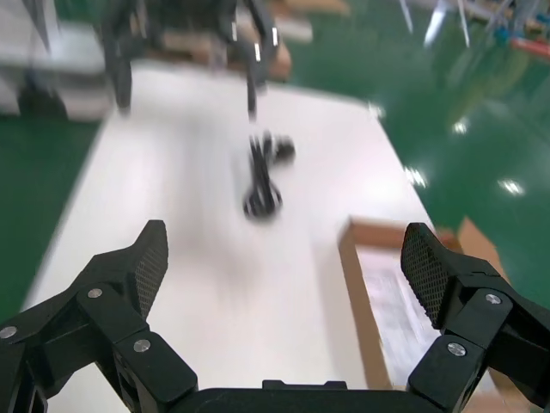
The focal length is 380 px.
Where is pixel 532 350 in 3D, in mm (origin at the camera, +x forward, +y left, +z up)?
(96, -65, -36)

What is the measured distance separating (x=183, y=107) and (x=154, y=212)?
0.949ft

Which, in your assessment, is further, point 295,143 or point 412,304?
point 295,143

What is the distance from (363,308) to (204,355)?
0.199 metres

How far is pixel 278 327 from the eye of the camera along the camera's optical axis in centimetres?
45.3

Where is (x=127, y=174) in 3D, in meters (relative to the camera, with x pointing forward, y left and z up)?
(0.591, 0.235, 0.051)

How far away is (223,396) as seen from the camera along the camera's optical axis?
0.070 m

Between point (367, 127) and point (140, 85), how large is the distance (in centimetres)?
48.7

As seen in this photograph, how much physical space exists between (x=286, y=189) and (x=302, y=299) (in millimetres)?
206

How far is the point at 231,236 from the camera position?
1.771 ft

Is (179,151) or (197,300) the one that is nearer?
(197,300)

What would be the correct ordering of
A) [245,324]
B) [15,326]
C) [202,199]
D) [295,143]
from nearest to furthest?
[15,326] → [245,324] → [202,199] → [295,143]

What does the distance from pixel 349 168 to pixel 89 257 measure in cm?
45.6

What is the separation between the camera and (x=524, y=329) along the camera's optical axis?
0.100 m

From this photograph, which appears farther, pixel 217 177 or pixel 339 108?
pixel 339 108

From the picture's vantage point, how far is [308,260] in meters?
0.532

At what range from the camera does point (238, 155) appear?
671mm

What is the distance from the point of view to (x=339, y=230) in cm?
58.3

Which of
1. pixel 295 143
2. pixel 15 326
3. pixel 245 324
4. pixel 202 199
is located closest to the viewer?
pixel 15 326

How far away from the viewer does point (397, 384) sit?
1.402 ft

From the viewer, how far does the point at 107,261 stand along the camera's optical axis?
114 mm

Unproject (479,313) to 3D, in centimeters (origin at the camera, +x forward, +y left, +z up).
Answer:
(9.7, -5.3, -2.8)

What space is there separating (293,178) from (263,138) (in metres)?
0.114
